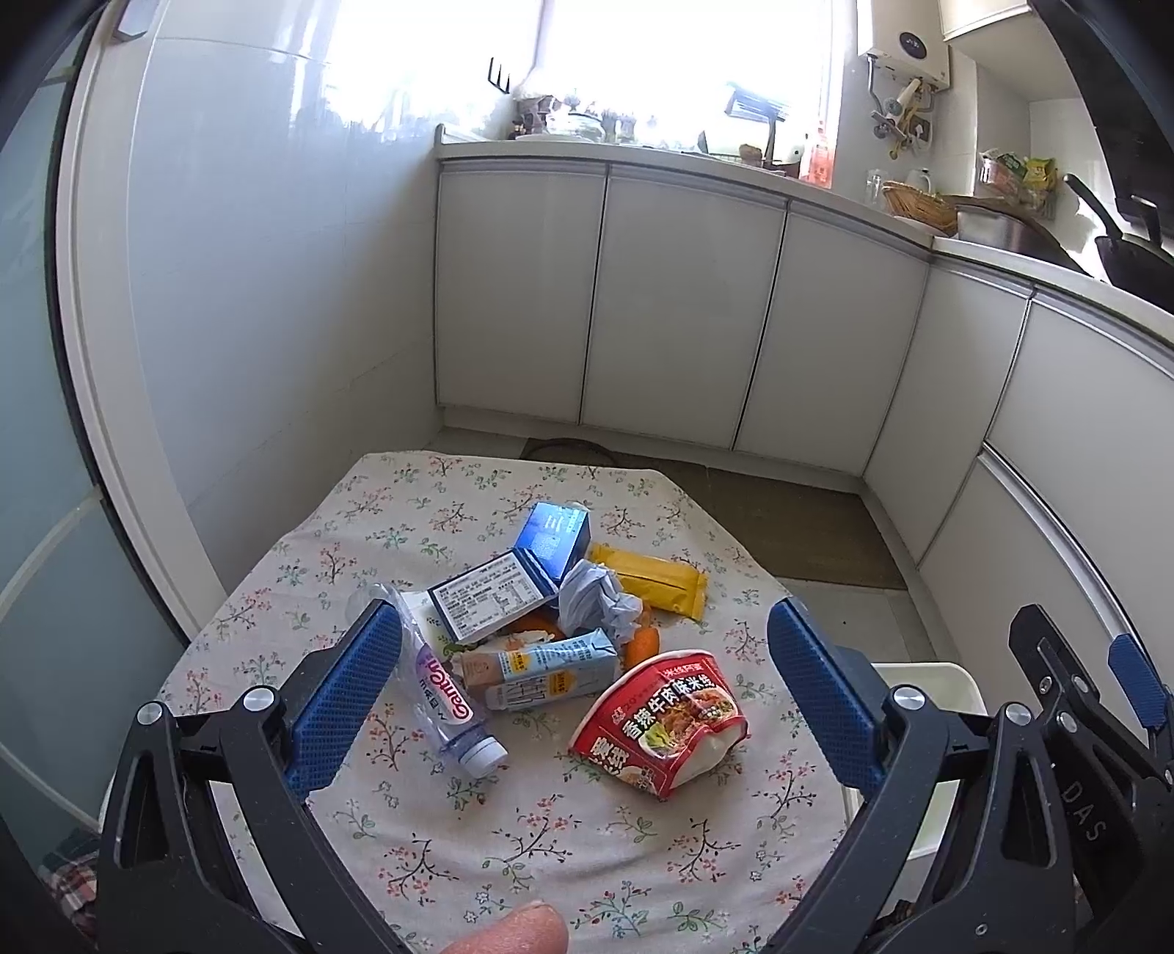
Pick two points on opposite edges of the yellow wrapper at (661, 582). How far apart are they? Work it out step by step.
Actual size ≈ 12.6 cm
Endpoints: (590, 559), (704, 596)
Apparent size = sqrt((704 - 590)^2 + (596 - 559)^2) = 120 px
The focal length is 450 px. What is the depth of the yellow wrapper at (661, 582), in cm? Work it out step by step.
Depth = focal length * actual size / apparent size = 450 * 12.6 / 120 = 47.2 cm
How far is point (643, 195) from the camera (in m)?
0.829
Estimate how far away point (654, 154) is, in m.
0.764
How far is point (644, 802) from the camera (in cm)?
27.1
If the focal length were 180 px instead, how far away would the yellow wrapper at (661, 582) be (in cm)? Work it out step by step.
Depth = focal length * actual size / apparent size = 180 * 12.6 / 120 = 18.9 cm
